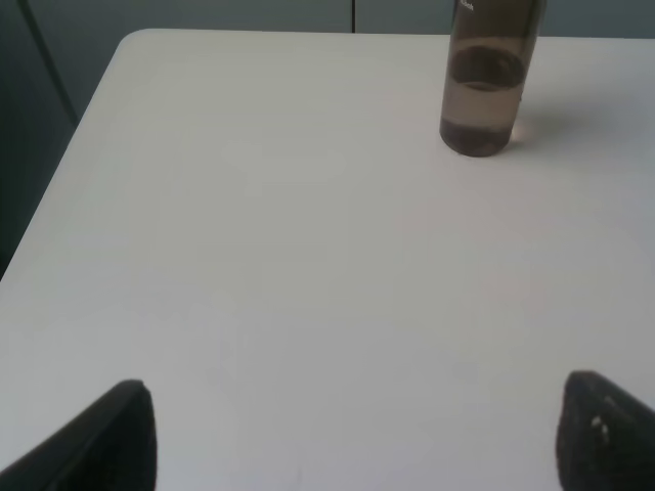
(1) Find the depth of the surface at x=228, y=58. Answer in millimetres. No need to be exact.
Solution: 580 mm.
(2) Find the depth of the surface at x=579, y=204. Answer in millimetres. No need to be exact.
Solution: 435 mm.
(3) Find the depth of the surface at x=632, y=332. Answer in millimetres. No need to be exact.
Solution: 359 mm.
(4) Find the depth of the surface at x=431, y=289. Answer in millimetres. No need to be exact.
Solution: 383 mm.
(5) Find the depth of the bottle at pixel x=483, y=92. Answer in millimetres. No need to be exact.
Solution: 443 mm.
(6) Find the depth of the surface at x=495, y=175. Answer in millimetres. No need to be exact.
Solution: 459 mm.
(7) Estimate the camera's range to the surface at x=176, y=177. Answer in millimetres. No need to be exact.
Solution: 461 mm.
